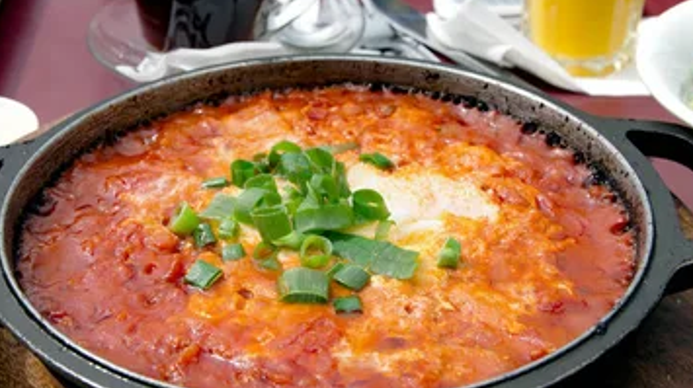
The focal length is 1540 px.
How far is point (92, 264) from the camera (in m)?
0.53
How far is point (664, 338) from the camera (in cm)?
51.9
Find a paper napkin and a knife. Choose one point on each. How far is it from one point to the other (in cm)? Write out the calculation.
Paper napkin: at (520, 51), depth ≈ 67.3 cm
Knife: at (418, 36), depth ≈ 70.9 cm
Offset in the image plane ≈ 4.3 cm
Depth offset = 70.9 − 67.3 = 3.6 cm
Distance = √(offset in the image plane² + depth offset²) = √(4.3² + 3.6²) = 5.6 cm
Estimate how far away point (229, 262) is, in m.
0.53
